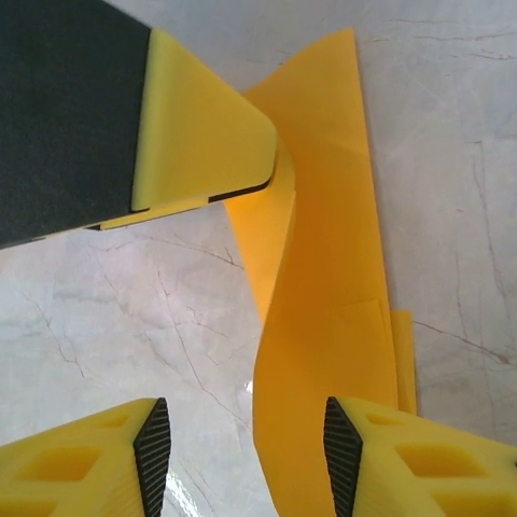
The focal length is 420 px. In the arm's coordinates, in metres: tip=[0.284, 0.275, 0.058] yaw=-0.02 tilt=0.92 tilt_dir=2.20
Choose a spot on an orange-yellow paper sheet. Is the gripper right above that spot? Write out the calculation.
Orange-yellow paper sheet: pixel (334, 339)
Spot straight below the gripper: (344, 402)
Gap right in the image ≈ -0.001 m
Gap up in the image ≈ 0.019 m
Image right, in the arm's axes = (cos(yaw), sin(yaw)) = (cos(-0.02), sin(-0.02)) = (1.000, -0.020)
Image up, in the arm's axes = (-sin(yaw), cos(yaw)) = (0.020, 1.000)
Move = gap right · image right + gap up · image up = -0.001 · (1.000, -0.020) + 0.019 · (0.020, 1.000) = (-0.001, 0.019) m
Target = tip + move = (0.284, 0.275) + (-0.001, 0.019) = (0.283, 0.294) m
Length of the move = √((-0.001)² + 0.019²) = 0.019 m
Lined up (within 0.02 m)? 0.019 < 0.02, so yes
